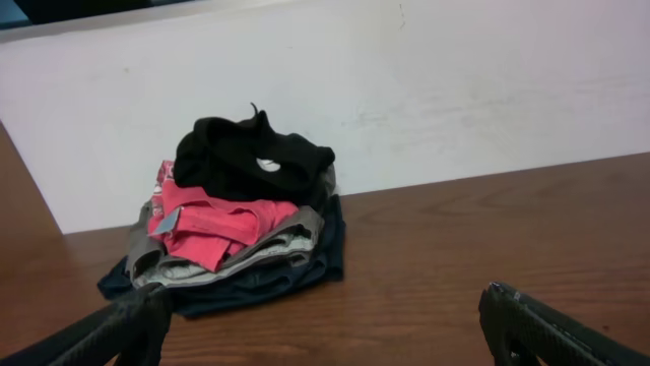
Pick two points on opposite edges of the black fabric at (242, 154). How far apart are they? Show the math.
Real span ≈ 20.7 cm
Opposite edges: (178, 147), (329, 165)
Span in pixels = sqrt((329 - 178)^2 + (165 - 147)^2) = 152 px
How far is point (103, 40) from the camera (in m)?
0.538
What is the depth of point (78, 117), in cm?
58.5
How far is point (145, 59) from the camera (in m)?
0.552
